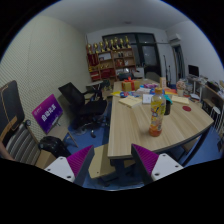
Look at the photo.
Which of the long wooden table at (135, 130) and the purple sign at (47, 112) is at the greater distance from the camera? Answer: The purple sign.
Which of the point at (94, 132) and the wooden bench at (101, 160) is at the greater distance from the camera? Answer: The point at (94, 132).
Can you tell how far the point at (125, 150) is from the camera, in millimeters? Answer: Around 353mm.
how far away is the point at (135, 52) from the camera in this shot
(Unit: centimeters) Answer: Around 291.6cm.
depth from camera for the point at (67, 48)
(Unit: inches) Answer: Around 61.4in.
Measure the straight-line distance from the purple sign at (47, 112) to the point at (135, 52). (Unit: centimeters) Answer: Around 364.1cm.
